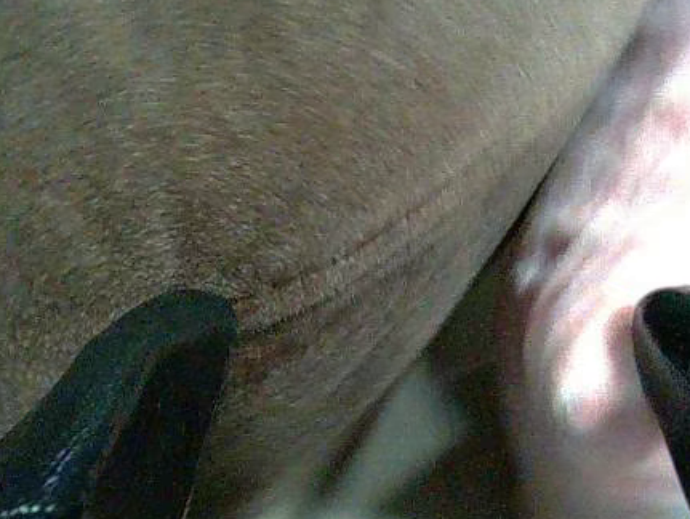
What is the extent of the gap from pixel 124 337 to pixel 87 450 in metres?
0.018

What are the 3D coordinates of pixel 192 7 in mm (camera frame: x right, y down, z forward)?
(-25, -41, 108)

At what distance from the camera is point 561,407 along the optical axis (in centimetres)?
11.9

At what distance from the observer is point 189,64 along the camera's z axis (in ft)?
0.349

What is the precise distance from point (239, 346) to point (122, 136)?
3.8 cm

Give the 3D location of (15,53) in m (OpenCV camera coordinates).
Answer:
(-0.051, -0.032, 0.103)

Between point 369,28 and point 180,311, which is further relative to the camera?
point 369,28

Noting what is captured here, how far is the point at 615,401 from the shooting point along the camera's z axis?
11.1cm

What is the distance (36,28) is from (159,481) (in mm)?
72

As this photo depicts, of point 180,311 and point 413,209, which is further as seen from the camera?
point 413,209

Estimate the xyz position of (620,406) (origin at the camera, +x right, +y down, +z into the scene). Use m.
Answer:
(0.047, 0.025, 0.110)

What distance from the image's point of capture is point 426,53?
12.2cm

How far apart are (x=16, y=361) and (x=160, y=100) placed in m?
0.045

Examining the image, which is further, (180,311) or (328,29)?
(328,29)

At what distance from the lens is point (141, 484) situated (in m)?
0.073

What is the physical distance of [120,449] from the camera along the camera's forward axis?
2.67 inches

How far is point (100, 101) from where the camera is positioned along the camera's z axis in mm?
103

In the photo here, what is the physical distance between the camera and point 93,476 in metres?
0.064

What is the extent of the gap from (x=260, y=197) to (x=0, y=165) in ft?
0.126

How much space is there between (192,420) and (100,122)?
48 millimetres

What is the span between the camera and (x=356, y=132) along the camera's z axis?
0.115 metres
